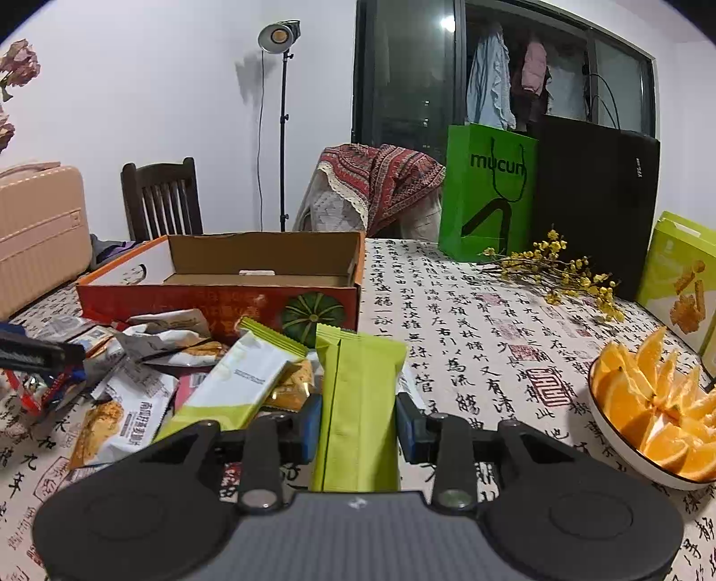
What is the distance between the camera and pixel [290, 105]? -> Around 1523 mm.
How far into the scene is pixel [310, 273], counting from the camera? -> Roughly 502 mm from the viewpoint.
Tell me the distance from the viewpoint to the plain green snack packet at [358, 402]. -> Close to 130 mm.
